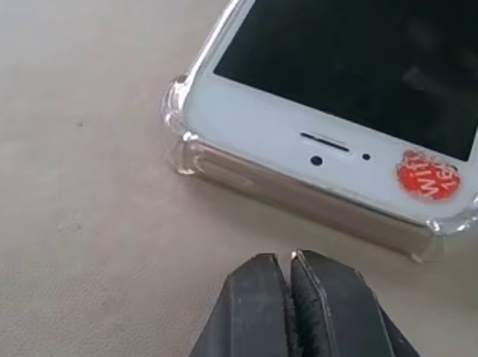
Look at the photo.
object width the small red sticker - 11 millimeters
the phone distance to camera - 119 millimeters
